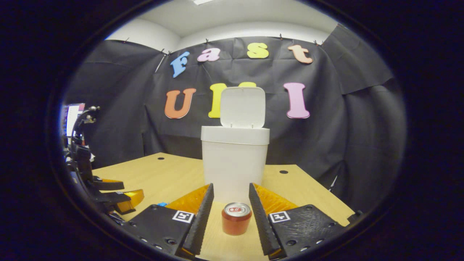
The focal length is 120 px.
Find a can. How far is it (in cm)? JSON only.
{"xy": [237, 210], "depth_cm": 19.3}
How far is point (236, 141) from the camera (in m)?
0.296
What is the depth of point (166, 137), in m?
0.894
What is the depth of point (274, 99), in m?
0.730
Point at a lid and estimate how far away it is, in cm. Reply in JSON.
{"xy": [242, 99], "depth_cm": 46.5}
